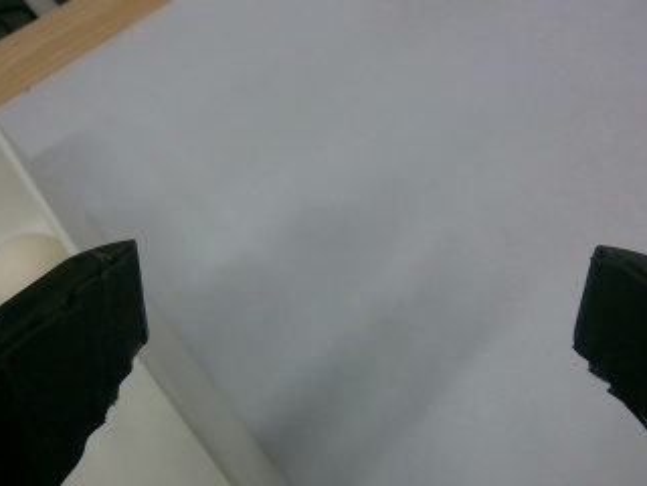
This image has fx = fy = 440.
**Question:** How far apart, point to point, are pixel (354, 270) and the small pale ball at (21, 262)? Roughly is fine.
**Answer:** 17 centimeters

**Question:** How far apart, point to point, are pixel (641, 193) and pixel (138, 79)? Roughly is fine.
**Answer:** 32 centimeters

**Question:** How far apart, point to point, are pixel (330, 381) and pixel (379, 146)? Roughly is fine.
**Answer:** 14 centimeters

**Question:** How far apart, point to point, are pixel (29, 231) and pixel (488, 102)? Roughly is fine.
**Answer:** 28 centimeters

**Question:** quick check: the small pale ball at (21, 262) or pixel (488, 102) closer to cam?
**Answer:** the small pale ball at (21, 262)

